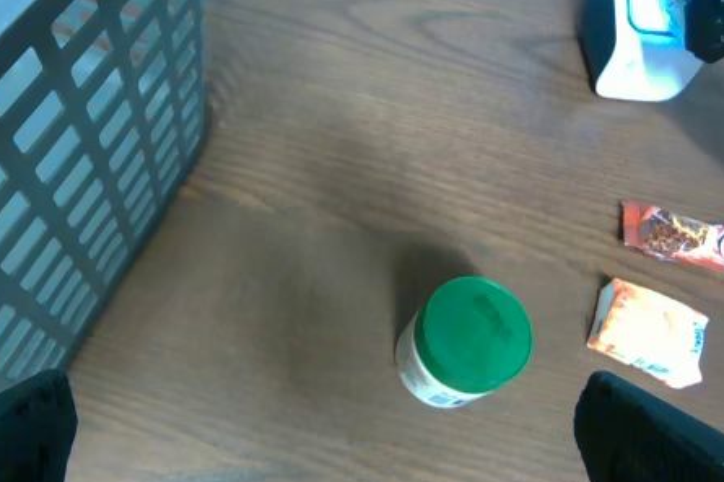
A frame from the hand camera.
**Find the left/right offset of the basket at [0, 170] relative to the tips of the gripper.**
left: 117 mm

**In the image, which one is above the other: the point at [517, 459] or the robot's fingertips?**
the robot's fingertips

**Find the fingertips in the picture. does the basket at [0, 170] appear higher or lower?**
higher

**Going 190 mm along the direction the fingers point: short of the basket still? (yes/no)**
no

